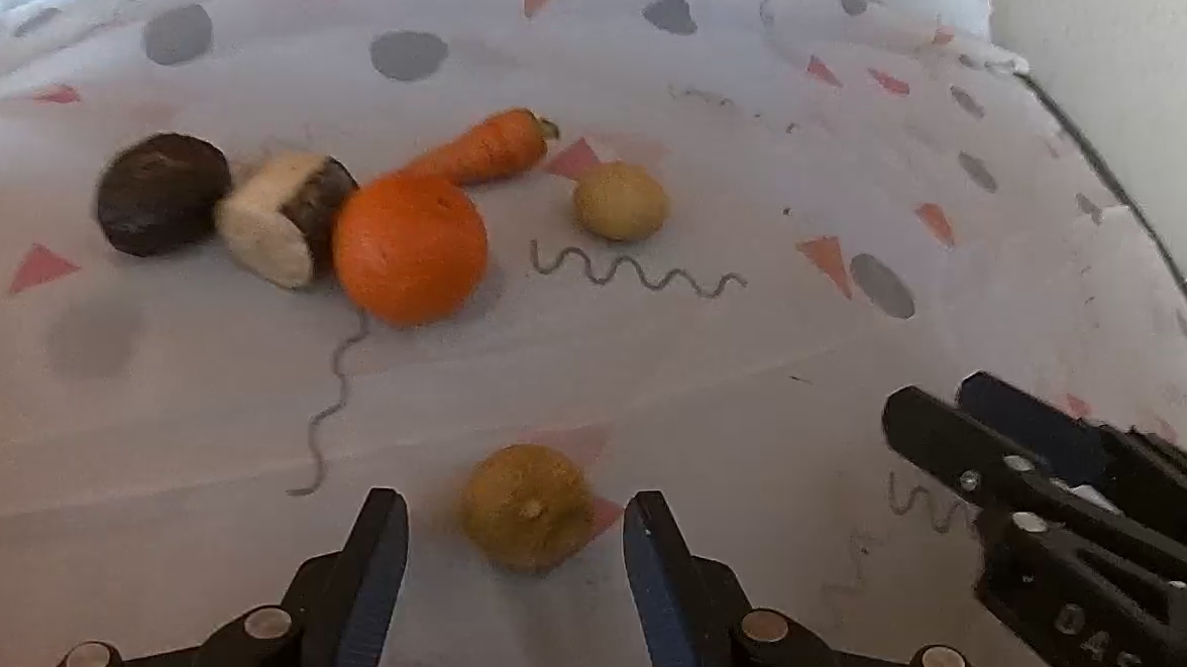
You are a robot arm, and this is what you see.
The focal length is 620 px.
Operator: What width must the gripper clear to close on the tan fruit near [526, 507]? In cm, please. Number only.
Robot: 2.7
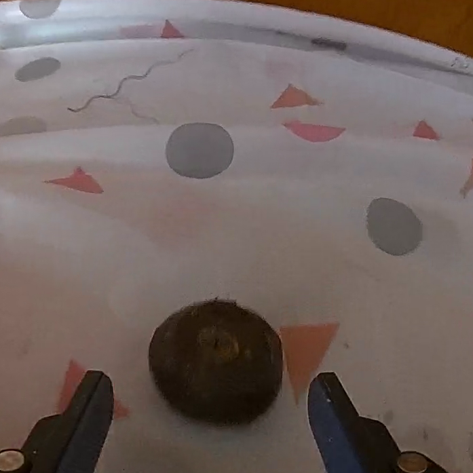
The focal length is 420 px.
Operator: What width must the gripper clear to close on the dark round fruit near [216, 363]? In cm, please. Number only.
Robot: 4.2
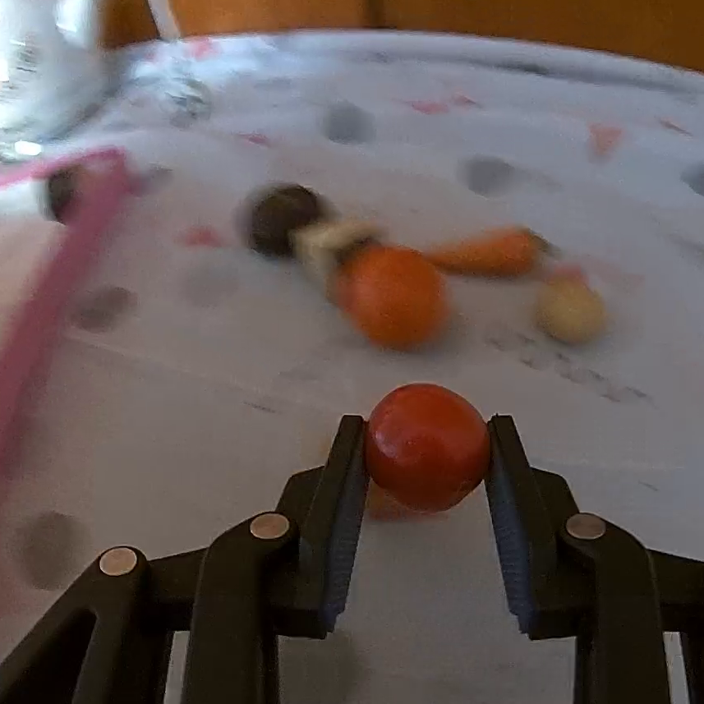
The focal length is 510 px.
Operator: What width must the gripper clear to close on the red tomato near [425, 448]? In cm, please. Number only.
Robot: 2.7
